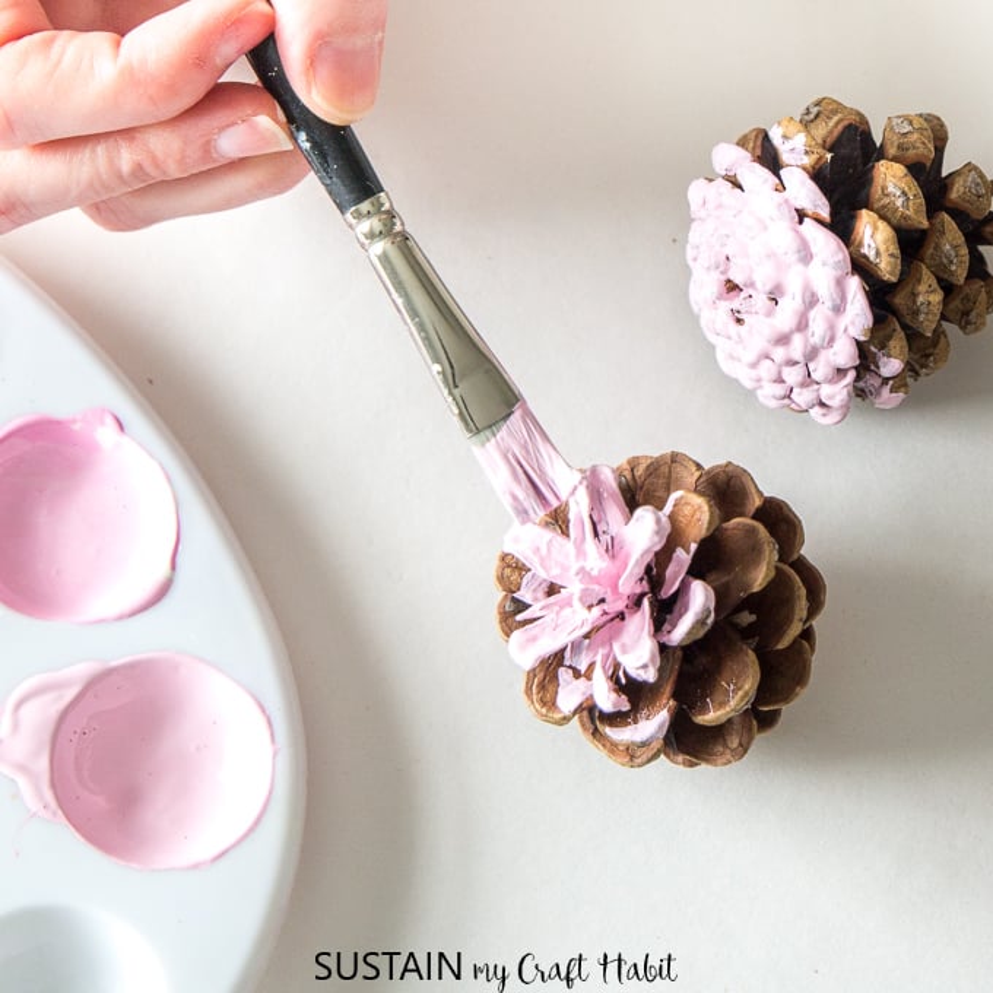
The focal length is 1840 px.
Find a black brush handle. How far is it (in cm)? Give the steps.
Pixel: (319, 136)
Endpoints: (254, 47), (365, 199)
Apparent span = √((365 − 254)² + (199 − 47)²) = 188 px
Physical span ≈ 3.0 cm
Depth = focal length × physical span ÷ apparent span = 1840 × 3.0 ÷ 188 = 29.4 cm
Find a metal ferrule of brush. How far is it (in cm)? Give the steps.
Pixel: (435, 321)
Endpoints: (362, 202), (497, 424)
Apparent span = √((497 − 362)² + (424 − 202)²) = 260 px
Physical span ≈ 4.3 cm
Depth = focal length × physical span ÷ apparent span = 1840 × 4.3 ÷ 260 = 30.4 cm
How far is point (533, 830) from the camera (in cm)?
34.1
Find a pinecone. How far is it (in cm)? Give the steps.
Pixel: (707, 654)
Endpoints: (619, 763), (757, 488)
Apparent span = √((757 − 619)² + (763 − 488)²) = 308 px
Physical span ≈ 5.1 cm
Depth = focal length × physical span ÷ apparent span = 1840 × 5.1 ÷ 308 = 30.5 cm
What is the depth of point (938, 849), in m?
0.34
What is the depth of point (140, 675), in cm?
33.6
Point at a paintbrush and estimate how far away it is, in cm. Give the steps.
Pixel: (428, 311)
Endpoints: (262, 44), (551, 508)
Apparent span = √((551 − 262)² + (508 − 44)²) = 547 px
Physical span ≈ 9.1 cm
Depth = focal length × physical span ÷ apparent span = 1840 × 9.1 ÷ 547 = 30.6 cm
